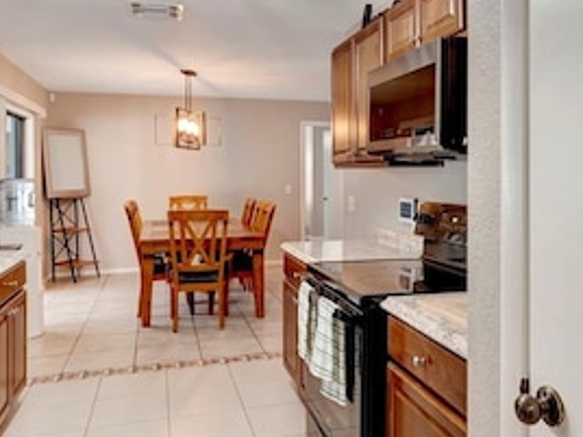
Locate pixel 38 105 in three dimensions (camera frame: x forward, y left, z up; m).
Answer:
(5.99, 2.71, 1.27)

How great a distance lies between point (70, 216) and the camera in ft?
22.5

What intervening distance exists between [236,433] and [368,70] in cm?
194

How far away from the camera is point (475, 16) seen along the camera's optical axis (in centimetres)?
110

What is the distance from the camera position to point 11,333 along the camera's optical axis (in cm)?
288

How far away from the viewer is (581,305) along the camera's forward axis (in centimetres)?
83

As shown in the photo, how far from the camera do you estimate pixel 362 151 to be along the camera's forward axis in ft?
8.67

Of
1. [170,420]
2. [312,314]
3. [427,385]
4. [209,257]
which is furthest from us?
[209,257]

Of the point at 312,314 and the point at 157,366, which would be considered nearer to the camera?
the point at 312,314

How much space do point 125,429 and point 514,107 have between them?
2610mm

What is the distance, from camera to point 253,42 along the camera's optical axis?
4246mm

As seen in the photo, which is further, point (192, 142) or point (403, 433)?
point (192, 142)

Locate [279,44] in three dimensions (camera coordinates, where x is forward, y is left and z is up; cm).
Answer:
(432, 8, 145)

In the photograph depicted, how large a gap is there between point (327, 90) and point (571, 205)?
5997 mm

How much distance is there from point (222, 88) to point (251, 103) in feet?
2.81

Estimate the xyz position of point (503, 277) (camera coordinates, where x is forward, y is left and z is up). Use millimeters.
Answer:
(1005, -412, -108)

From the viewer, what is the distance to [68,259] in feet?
22.1

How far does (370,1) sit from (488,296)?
2.57m

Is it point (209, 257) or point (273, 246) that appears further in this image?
point (273, 246)

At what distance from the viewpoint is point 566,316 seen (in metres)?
0.86

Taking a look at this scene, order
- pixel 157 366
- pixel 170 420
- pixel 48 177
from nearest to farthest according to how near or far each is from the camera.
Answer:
1. pixel 170 420
2. pixel 157 366
3. pixel 48 177

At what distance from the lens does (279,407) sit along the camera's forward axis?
305 cm

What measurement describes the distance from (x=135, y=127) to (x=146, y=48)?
2.60m
